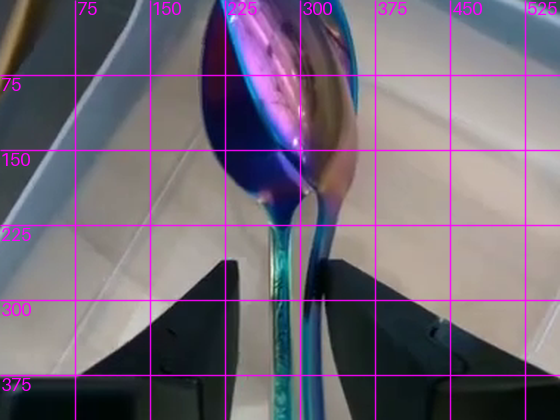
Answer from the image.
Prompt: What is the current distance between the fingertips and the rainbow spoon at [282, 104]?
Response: roughly 3.9 cm

